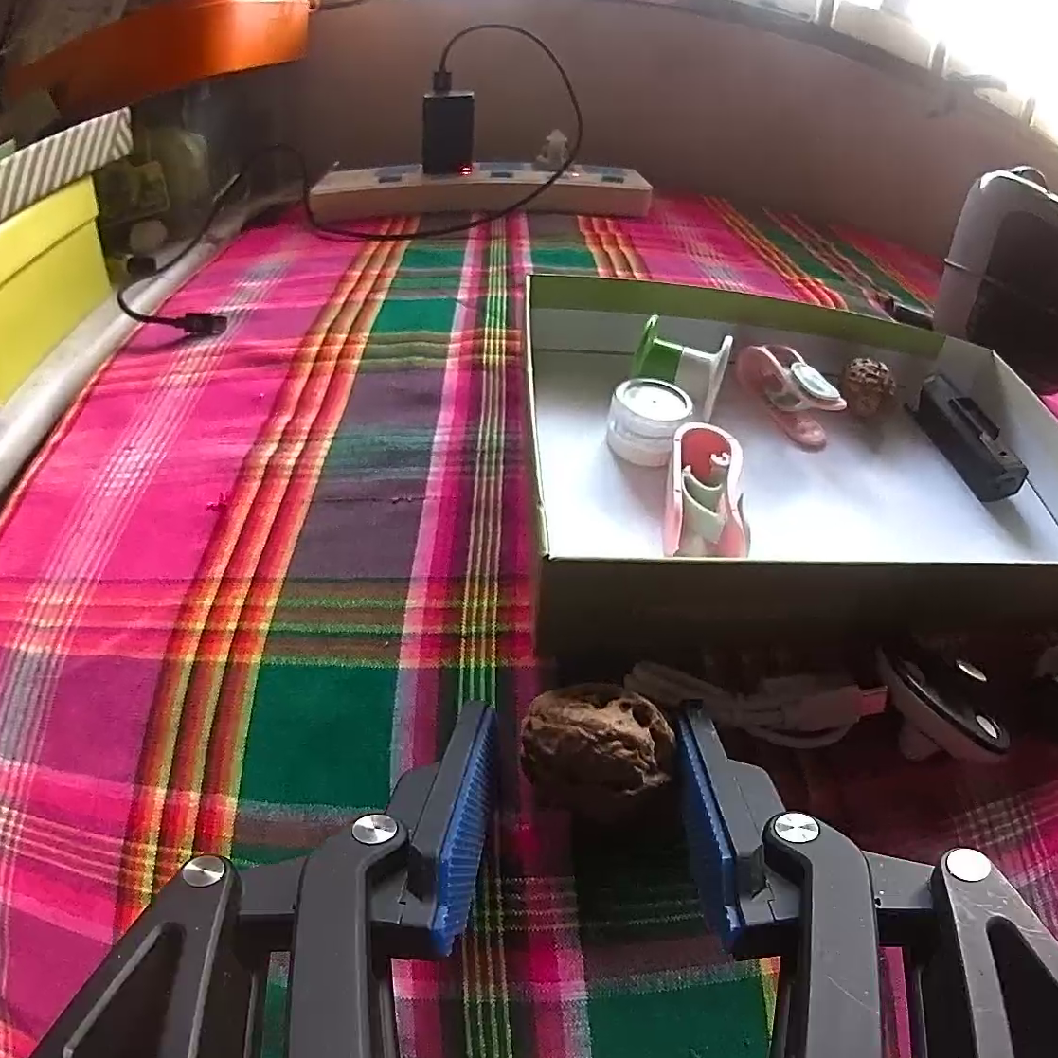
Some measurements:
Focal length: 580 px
Which half of the picture would contain the part of the shallow white box at (849,579), left or right, after a flip that keeps the top and bottom edges where they are? Answer: Left
Putting the green spool and the black charger in a lunchbox without changing their sideways order in the image, on which side does the green spool end up: right or left? Answer: Right
If you stood beside the camera facing the same way as the lens, which side is the shallow white box at (849,579) on, left or right? Answer: Right
Sorting the black charger and the green spool by pixel x in descending order, which comes first, the black charger or the green spool? Answer: The green spool
